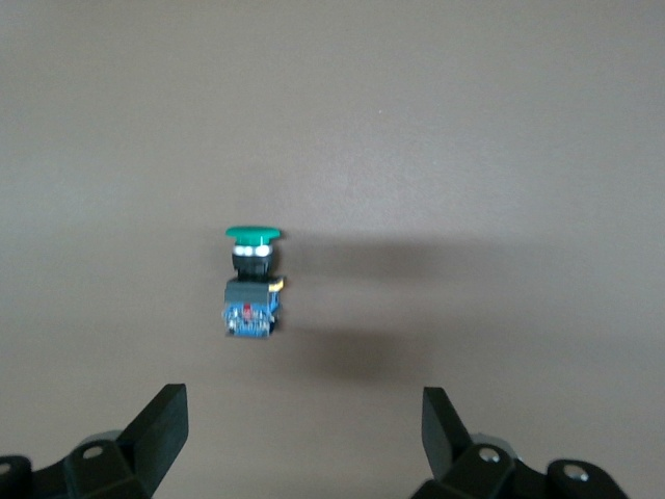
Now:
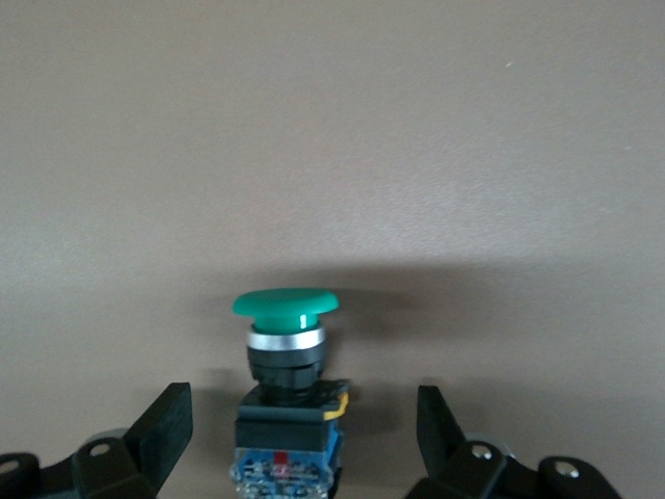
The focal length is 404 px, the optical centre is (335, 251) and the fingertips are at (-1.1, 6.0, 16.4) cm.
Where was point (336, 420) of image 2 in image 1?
[276, 293]
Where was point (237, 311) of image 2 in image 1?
[226, 234]
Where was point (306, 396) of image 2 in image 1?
[261, 279]
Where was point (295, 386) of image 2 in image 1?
[255, 273]
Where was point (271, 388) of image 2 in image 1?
[243, 274]
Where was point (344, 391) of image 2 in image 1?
[282, 279]
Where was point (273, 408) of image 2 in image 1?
[244, 283]
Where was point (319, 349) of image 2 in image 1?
[269, 257]
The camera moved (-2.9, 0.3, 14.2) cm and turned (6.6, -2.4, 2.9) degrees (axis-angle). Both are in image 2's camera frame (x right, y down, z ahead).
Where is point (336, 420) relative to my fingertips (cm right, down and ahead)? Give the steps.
Match in image 1: (276, 293)
Lens distortion: small
Corrected for the turn = (276, 293) rotated by (-6.6, 2.4, -2.9) degrees = (296, 343)
Shift in y = 343 − 420 = -77 px
Pixels from centre = 343 − 251 = 92 px
Depth = (focal length × move down − pixels from centre × move ahead) ÷ shift = (404 × 0.3 − 92 × 14.2) ÷ (-77) = (121.2 − 1306.4) ÷ (-77) = -1185.2 ÷ (-77) = 15.4 cm
Right of the camera = (x − centre x) × depth ÷ focal length = (336 − 335) × 15.4 ÷ 404 = 0.0 cm
Down from the camera = (y − centre y) × depth ÷ focal length = (420 − 251) × 15.4 ÷ 404 = 6.4 cm
Offset = (right, down, depth) − fingertips = (0.0, 6.4, 15.4) − (-1.1, 6.0, 16.4) = (1.1, 0.4, -1.0) cm
Is that point where the fingertips would close? yes
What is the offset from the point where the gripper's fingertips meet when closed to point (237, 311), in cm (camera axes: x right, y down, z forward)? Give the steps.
Match in image 1: (226, 234)
Lens distortion: small, but the shift is too small to rely on once the turn is undone
Depth by eye ≈ 14.7 cm
Right of the camera = (x − centre x) × depth ÷ focal length = (237 − 335) × 14.7 ÷ 404 = -3.6 cm
Down from the camera = (y − centre y) × depth ÷ focal length = (311 − 251) × 14.7 ÷ 404 = 2.2 cm
Offset = (right, down, depth) − fingertips = (-3.6, 2.2, 14.7) − (-1.1, 6.0, 16.4) = (-2.5, -3.8, -1.7) cm
Is that point where the fingertips would close? no
